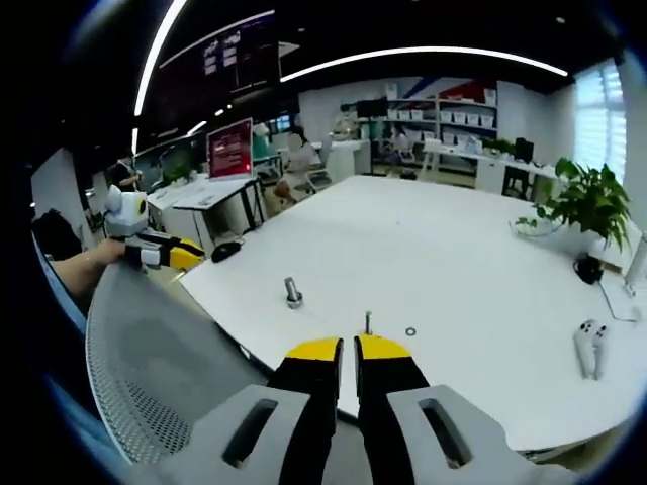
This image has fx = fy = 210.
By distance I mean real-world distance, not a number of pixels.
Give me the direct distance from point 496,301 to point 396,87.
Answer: Approximately 588.9 cm
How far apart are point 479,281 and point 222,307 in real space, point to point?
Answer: Approximately 62.6 cm
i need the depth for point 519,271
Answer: Approximately 42.7 cm
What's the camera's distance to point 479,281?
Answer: Approximately 43.1 cm
